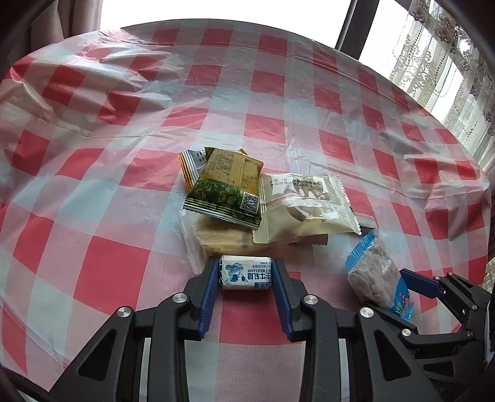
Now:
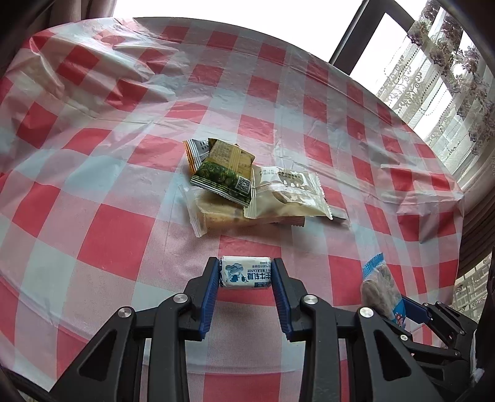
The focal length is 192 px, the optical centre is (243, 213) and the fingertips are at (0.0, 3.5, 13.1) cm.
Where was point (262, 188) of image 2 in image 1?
[274, 204]
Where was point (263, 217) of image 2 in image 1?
[278, 240]
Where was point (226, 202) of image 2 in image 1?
[230, 226]
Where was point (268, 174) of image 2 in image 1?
[280, 184]
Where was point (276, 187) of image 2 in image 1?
[291, 202]
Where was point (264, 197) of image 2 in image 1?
[277, 214]
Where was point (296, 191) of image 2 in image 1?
[316, 204]
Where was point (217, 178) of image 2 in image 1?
[216, 199]
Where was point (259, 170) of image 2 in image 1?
[269, 179]
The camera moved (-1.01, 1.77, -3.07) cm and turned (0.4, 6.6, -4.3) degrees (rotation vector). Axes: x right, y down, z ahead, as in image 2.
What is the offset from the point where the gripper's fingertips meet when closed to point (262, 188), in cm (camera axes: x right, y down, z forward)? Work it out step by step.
Same point in image 1: (274, 204)
Lens distortion: small
Corrected for the turn = (274, 204) rotated by (-0.4, -6.6, 4.3) degrees = (252, 207)
Parallax in y = 207 - 188 = 19 px
Pixels from centre = 207 - 213 = -6 px
Depth = (focal length × move down - pixels from centre × move ahead) / parallax = (192 × 1.77 - (-6) × (-3.07)) / 19 = (339.84 - 18.42) / 19 = 321.42 / 19 = 16.9 cm
Right of the camera = (x - centre x) × depth / focal length = (262 - 243) × 16.9 / 192 = 1.7 cm
Down from the camera = (y - centre y) × depth / focal length = (188 - 213) × 16.9 / 192 = -2.2 cm
From the fingertips = (right, down, depth) - fingertips = (1.7, -2.2, 16.9) - (0.0, 3.5, 13.1) = (1.7, -5.7, 3.8) cm
Between the fingers? no
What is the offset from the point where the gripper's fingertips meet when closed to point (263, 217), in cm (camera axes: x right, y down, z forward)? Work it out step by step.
Same point in image 1: (278, 240)
Lens distortion: small
Corrected for the turn = (278, 240) rotated by (-0.4, -6.6, 4.3) degrees = (253, 243)
Parallax in y = 243 - 217 = 26 px
Pixels from centre = 243 - 213 = 30 px
Depth = (focal length × move down - pixels from centre × move ahead) / parallax = (192 × 1.77 - 30 × (-3.07)) / 26 = (339.84 - (-92.1)) / 26 = 431.94 / 26 = 16.6 cm
Right of the camera = (x - centre x) × depth / focal length = (263 - 243) × 16.6 / 192 = 1.7 cm
Down from the camera = (y - centre y) × depth / focal length = (217 - 213) × 16.6 / 192 = 0.3 cm
From the fingertips = (right, down, depth) - fingertips = (1.7, 0.3, 16.6) - (0.0, 3.5, 13.1) = (1.7, -3.2, 3.5) cm
Between the fingers? no
